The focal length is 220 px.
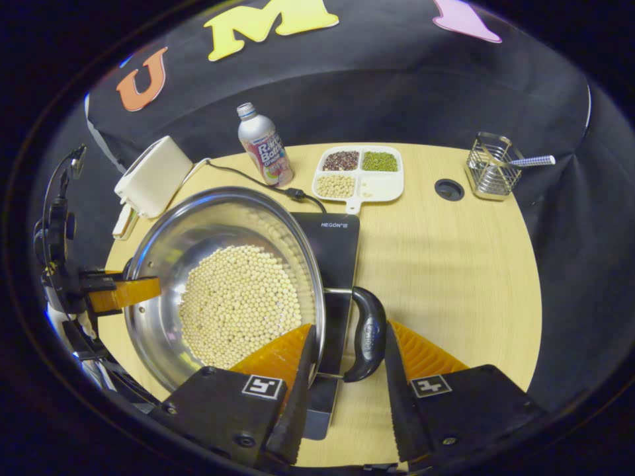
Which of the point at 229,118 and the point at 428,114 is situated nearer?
the point at 428,114

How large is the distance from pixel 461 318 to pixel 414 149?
0.375 metres

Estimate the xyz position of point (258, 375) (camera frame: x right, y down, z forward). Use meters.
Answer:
(-0.030, 0.070, 0.077)

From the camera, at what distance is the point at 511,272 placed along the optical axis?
0.209 metres

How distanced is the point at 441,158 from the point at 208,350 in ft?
1.716

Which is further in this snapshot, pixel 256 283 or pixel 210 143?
pixel 210 143

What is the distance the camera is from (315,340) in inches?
4.89

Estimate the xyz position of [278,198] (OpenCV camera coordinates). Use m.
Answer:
(-0.076, -0.086, 0.409)

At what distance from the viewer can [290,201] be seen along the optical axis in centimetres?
39.5

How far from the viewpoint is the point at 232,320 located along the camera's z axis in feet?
0.674

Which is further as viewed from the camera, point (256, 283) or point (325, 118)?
point (325, 118)

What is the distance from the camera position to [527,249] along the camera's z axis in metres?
0.213

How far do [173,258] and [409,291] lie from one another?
0.311m

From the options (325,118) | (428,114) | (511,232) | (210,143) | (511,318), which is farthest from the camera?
(210,143)

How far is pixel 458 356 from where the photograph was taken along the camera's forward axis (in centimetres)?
18.0

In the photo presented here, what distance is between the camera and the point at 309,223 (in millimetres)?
287

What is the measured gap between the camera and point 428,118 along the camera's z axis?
40.4 centimetres

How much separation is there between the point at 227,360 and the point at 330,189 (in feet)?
1.071

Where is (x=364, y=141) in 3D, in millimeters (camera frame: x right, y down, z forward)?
(120, -304, 534)

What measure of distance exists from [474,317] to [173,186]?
76.0 centimetres

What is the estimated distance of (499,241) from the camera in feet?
0.783

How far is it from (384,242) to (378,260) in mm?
33

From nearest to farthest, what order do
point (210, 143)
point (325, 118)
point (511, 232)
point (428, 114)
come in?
1. point (511, 232)
2. point (428, 114)
3. point (325, 118)
4. point (210, 143)
